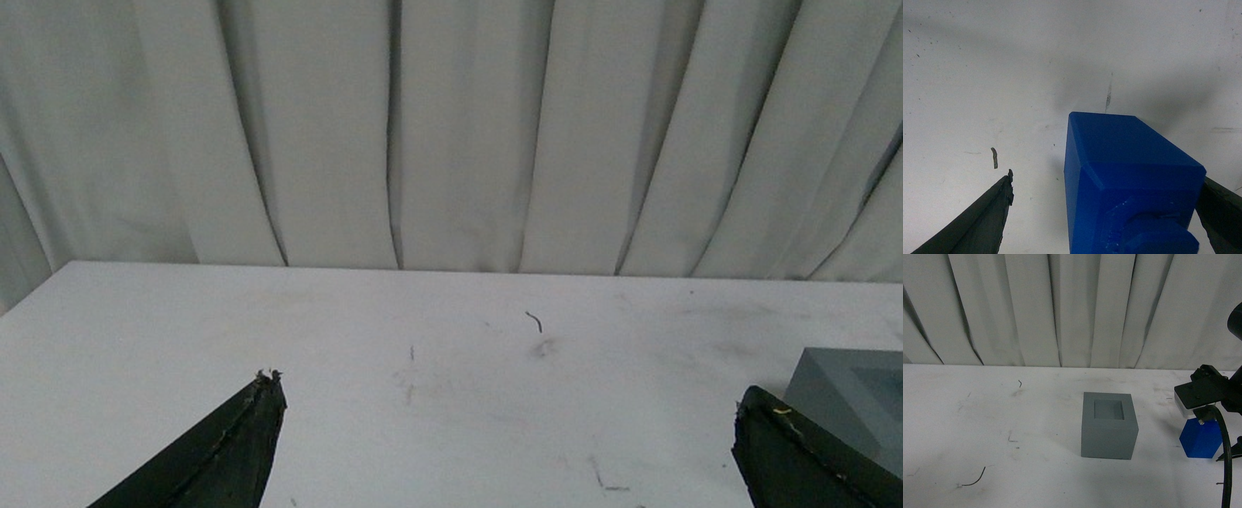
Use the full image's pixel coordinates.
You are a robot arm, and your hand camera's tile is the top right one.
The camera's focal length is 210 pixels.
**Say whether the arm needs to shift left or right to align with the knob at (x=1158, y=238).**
right

